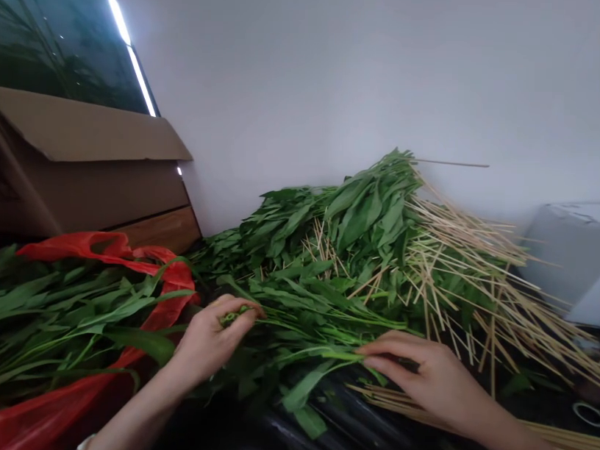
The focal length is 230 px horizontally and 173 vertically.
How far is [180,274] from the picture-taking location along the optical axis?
1.003 feet

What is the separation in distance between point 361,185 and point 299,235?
0.765ft

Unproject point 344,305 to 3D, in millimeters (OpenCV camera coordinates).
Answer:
(76, 183, 379)

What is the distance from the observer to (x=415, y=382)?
20.0cm

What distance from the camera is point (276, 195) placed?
63.4cm

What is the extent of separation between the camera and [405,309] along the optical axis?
43.5 centimetres

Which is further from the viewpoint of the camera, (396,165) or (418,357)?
(396,165)

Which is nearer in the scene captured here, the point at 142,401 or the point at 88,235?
the point at 142,401

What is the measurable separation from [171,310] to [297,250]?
1.179ft

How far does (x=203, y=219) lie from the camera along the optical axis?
0.807 meters

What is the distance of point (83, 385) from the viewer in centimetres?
18.8

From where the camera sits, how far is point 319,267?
50.9 centimetres

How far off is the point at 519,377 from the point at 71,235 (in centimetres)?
66.3

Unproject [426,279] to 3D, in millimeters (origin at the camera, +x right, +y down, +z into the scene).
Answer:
(212, 124, 386)

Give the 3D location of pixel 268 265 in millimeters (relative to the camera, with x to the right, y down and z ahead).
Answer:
(-83, 142, 586)

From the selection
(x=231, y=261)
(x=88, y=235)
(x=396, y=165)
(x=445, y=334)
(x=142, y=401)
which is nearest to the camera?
(x=142, y=401)

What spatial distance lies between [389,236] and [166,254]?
36.9 cm

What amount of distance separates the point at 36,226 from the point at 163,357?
1.383 feet

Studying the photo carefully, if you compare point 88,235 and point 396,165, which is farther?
point 396,165

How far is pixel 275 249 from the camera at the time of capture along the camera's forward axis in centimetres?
57.4

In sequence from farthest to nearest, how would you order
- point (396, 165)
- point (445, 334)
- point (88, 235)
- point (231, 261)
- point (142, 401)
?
point (231, 261), point (396, 165), point (445, 334), point (88, 235), point (142, 401)

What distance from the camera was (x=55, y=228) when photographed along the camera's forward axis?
1.349ft

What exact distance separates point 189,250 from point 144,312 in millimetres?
498
